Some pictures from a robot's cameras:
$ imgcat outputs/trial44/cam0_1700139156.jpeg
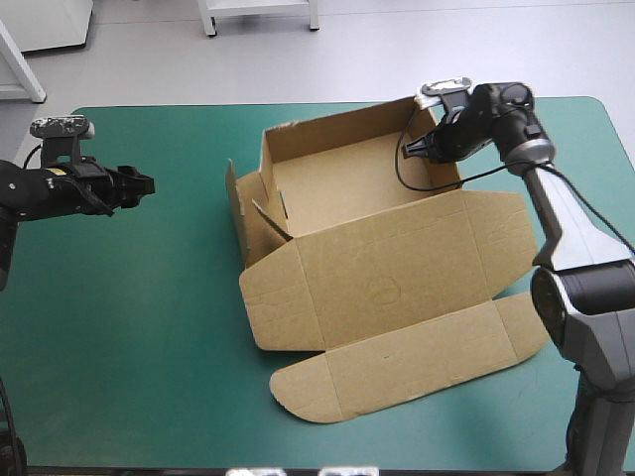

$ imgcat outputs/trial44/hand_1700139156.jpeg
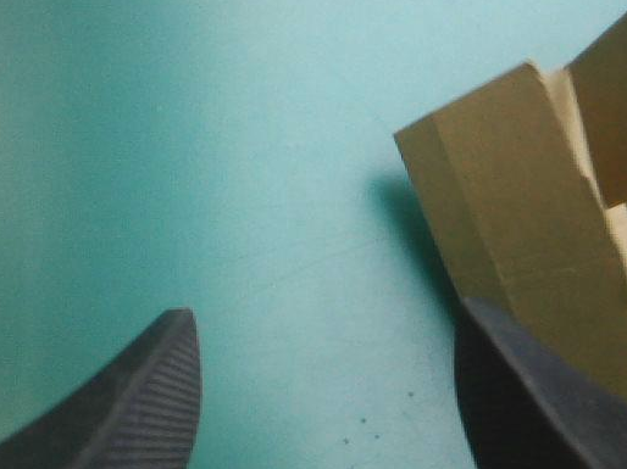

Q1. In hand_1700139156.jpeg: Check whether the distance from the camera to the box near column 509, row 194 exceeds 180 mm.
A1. Yes

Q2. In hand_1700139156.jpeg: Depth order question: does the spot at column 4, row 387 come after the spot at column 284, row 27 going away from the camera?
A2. No

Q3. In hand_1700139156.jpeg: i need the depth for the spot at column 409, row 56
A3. Around 407 mm

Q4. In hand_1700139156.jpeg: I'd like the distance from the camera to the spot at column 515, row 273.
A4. Around 293 mm

